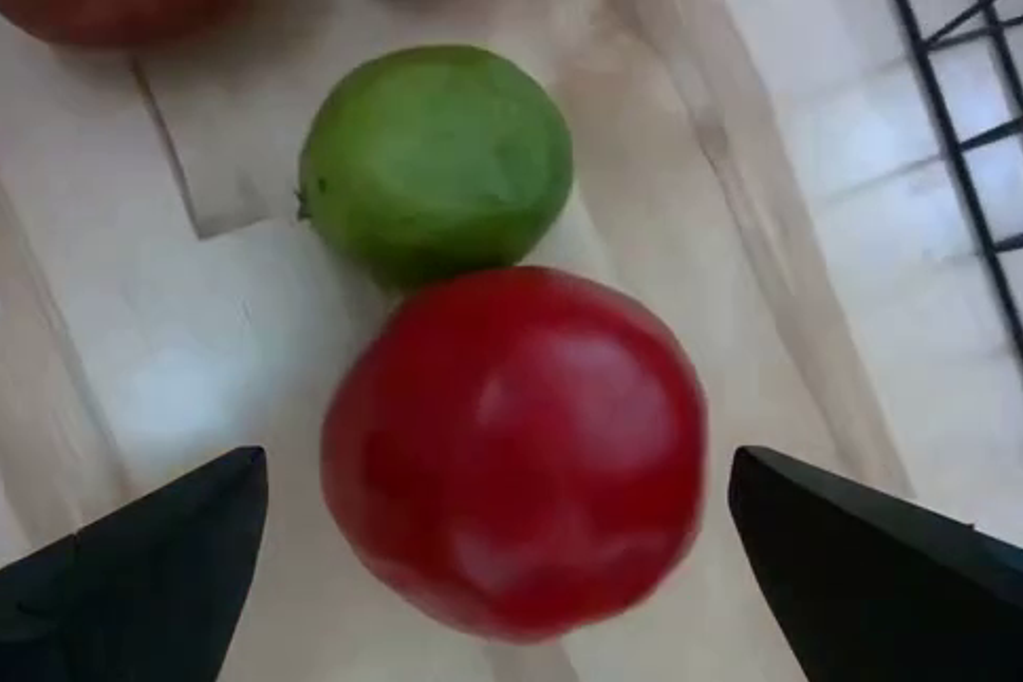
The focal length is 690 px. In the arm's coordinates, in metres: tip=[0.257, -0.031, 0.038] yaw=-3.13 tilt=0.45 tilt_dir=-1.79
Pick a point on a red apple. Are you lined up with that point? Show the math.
Red apple: at (514, 448)
Going straight down, the gripper lands at: (518, 482)
Gap right in the picture ~ -0.002 m
Gap up in the picture ~ 0.006 m
Picture right, in the arm's axes = (cos(yaw), sin(yaw)) = (cos(-3.13), sin(-3.13)) = (-1.000, -0.012)
Picture up, in the arm's axes = (-sin(yaw), cos(yaw)) = (0.012, -1.000)
Move = gap right * picture right + gap up * picture up = -0.002 * (-1.000, -0.012) + 0.006 * (0.012, -1.000) = (0.002, -0.006) m
Target = tip + move = (0.257, -0.031) + (0.002, -0.006) = (0.259, -0.037) m
Length of the move = sqrt(0.002**2 + (-0.006)**2) = 0.006 m
Lined up (within 0.02 m)? 0.006 < 0.02, so yes
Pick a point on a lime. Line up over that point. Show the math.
Lime: at (436, 163)
Going straight down, the gripper lands at: (518, 482)
Gap right in the picture ~ -0.012 m
Gap up in the picture ~ 0.054 m
Picture right, in the arm's axes = (cos(yaw), sin(yaw)) = (cos(-3.13), sin(-3.13)) = (-1.000, -0.012)
Picture up, in the arm's axes = (-sin(yaw), cos(yaw)) = (0.012, -1.000)
Move = gap right * picture right + gap up * picture up = -0.012 * (-1.000, -0.012) + 0.054 * (0.012, -1.000) = (0.013, -0.054) m
Target = tip + move = (0.257, -0.031) + (0.013, -0.054) = (0.270, -0.085) m
Length of the move = sqrt(0.013**2 + (-0.054)**2) = 0.056 m
Lined up before the move (within 0.02 m)? 0.056 >= 0.02, so no
